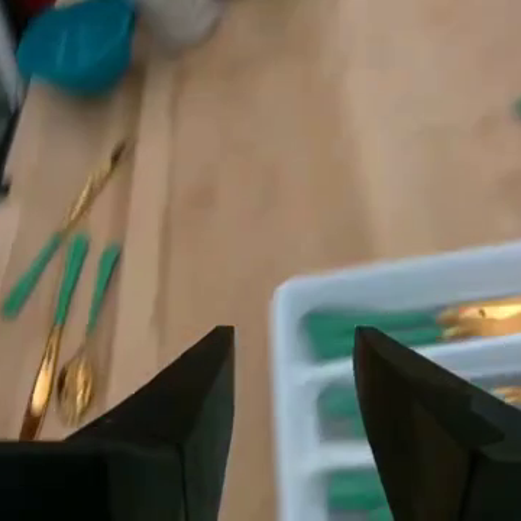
**Question:** If this photo were rotated 360 degrees, which side would the teal-green handle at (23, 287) be on, left or right?
**Answer:** left

**Question:** If you kept only the pixel columns with index below width / 2, would the teal-green handle still be visible?
**Answer:** yes

